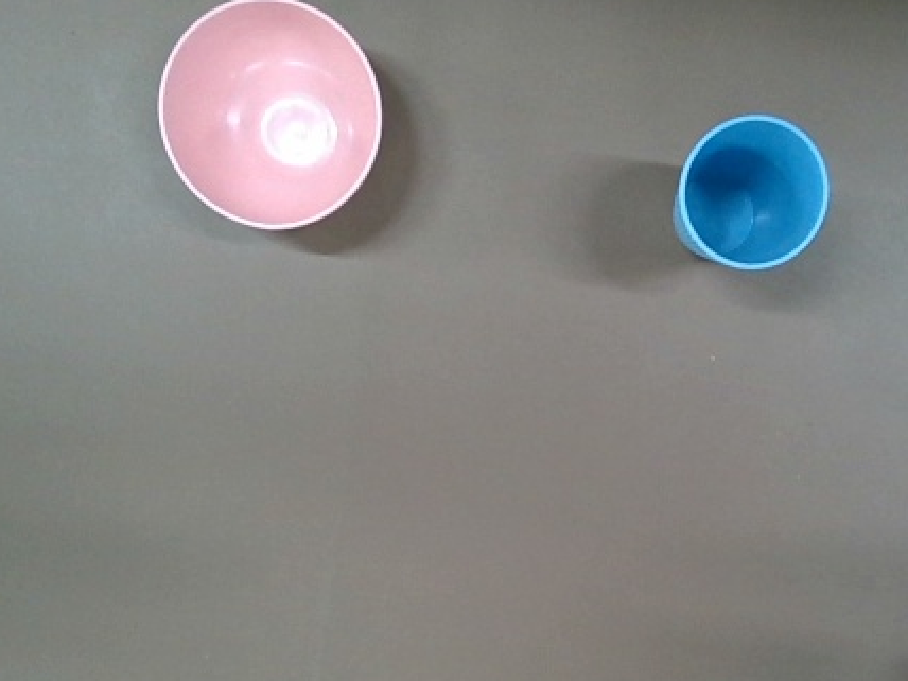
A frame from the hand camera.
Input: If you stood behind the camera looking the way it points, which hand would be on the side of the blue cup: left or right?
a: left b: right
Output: b: right
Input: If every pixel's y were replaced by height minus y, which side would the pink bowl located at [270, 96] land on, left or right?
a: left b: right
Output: a: left
